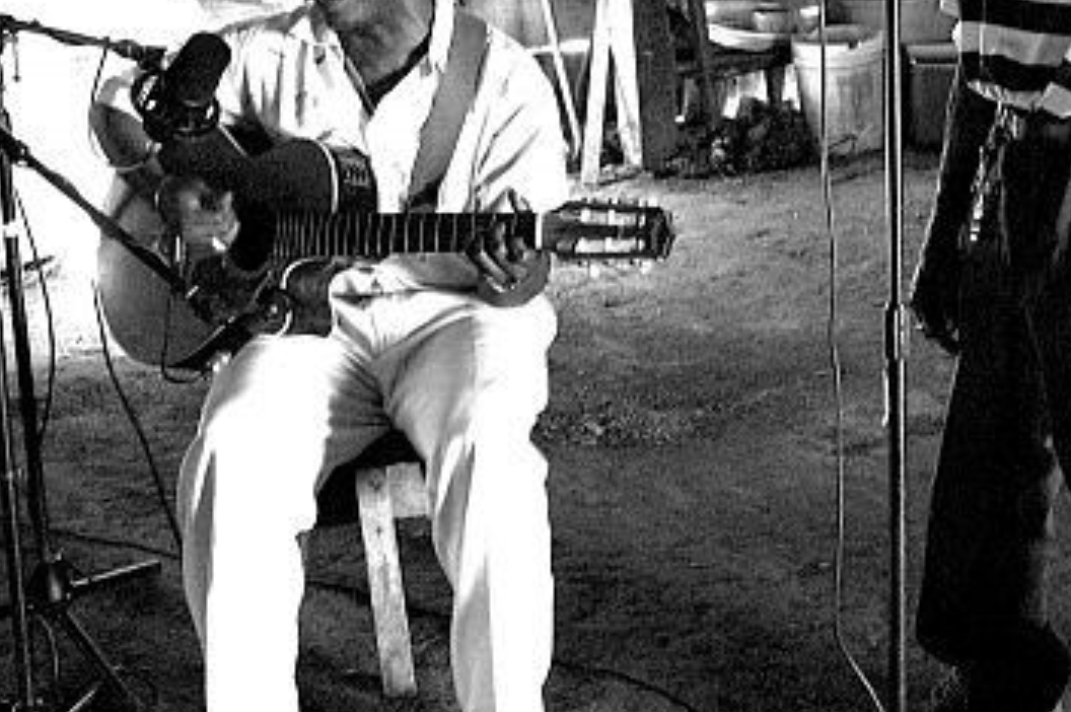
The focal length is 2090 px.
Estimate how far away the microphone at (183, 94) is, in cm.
371.7
